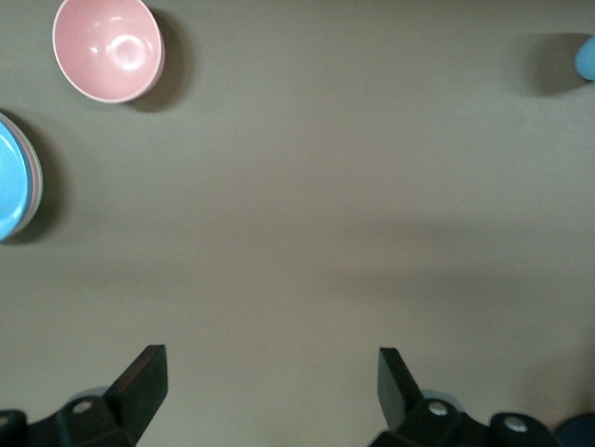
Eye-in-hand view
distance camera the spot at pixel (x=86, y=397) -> 10.8 centimeters.
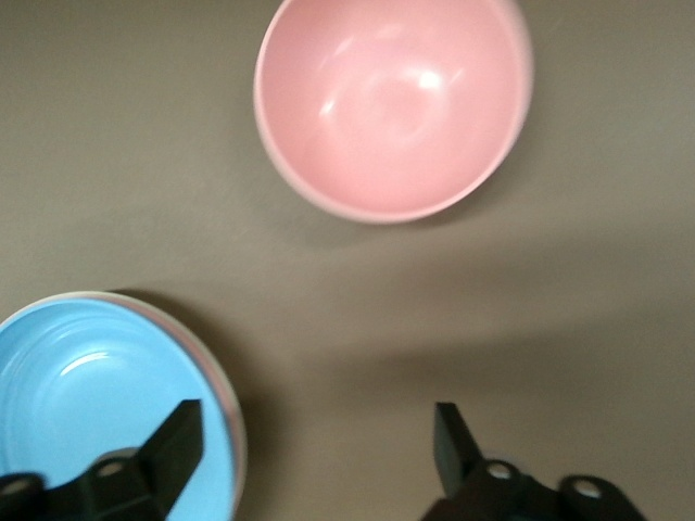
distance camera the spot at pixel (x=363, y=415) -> 28.1 centimeters.
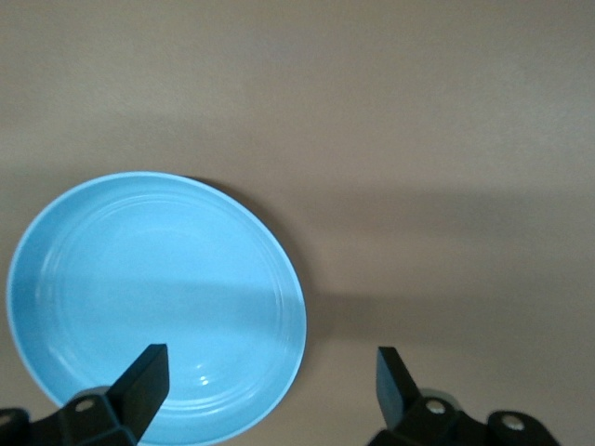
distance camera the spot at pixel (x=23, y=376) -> 27.9 centimeters.
